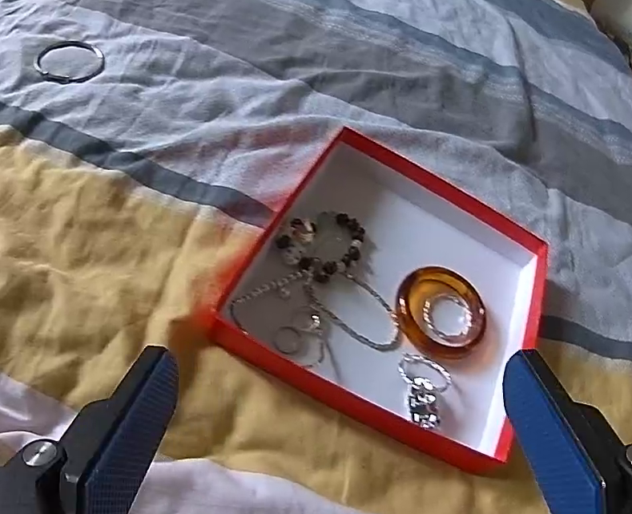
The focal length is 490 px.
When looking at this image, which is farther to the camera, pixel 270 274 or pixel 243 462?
pixel 270 274

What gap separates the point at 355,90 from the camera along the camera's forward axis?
1.649 ft

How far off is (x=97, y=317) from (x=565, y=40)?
1.03 meters

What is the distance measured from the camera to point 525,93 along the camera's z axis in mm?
620

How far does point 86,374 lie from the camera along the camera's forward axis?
10.24 inches

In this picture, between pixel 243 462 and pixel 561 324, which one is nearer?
pixel 243 462

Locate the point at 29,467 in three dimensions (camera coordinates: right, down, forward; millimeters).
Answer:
(-49, 36, 68)

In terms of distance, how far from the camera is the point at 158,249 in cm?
33.0

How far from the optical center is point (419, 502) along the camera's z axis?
0.899ft

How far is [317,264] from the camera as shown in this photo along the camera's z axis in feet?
1.15

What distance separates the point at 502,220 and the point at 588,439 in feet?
1.12

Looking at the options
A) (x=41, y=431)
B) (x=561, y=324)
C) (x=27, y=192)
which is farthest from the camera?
(x=561, y=324)

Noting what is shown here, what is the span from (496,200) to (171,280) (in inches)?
12.17

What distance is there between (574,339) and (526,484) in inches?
5.63

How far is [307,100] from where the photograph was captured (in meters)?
0.47

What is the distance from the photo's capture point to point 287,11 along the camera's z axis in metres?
0.58

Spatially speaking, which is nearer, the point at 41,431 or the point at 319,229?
the point at 41,431

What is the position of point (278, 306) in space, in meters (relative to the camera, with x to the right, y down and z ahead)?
(-0.025, 0.034, 0.333)

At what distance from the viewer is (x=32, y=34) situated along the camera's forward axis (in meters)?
0.41

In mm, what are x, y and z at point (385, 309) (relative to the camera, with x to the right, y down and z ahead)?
(50, 38, 357)

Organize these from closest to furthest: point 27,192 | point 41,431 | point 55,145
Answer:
point 41,431
point 27,192
point 55,145

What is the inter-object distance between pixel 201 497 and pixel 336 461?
0.273 ft

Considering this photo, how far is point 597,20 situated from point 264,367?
6.731 ft
